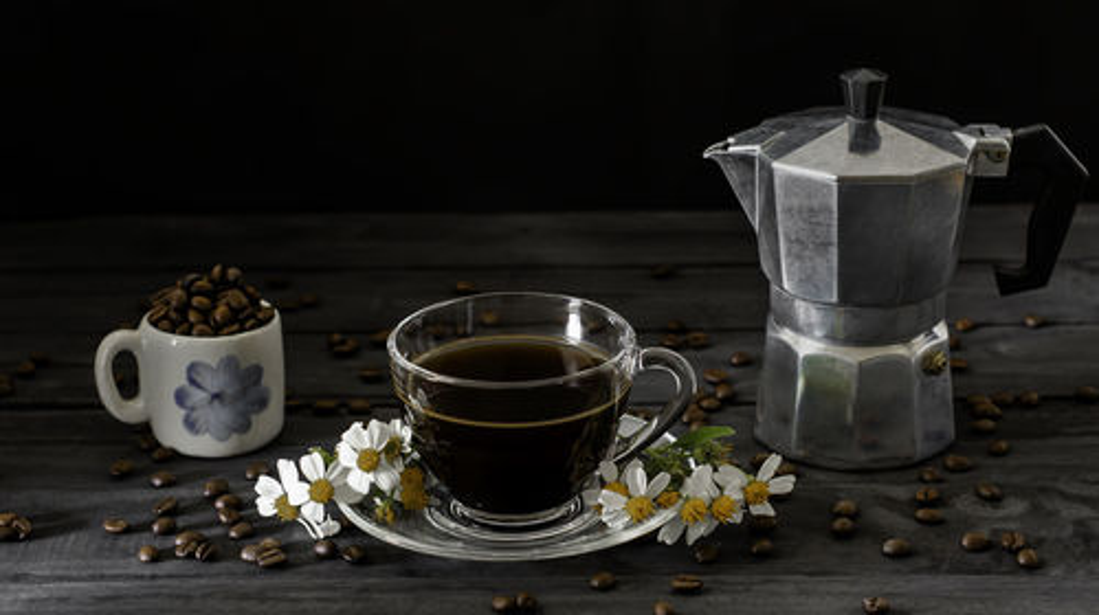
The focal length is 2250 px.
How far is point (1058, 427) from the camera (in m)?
0.908
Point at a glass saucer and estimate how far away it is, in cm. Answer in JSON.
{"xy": [506, 545], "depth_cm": 79.1}
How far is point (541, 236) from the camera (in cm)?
117.1
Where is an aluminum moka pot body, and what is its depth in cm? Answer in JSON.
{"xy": [873, 266], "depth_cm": 84.7}
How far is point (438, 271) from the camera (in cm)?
111.0
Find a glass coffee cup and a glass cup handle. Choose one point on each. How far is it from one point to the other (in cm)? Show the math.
Glass coffee cup: pixel (524, 398), depth ≈ 78.0 cm
Glass cup handle: pixel (671, 405), depth ≈ 81.3 cm
Offset in the image plane ≈ 5.3 cm
Depth offset = 81.3 - 78.0 = 3.3 cm
Straight-line distance = √(offset in the image plane² + depth offset²) = √(5.3² + 3.3²) = 6.2 cm
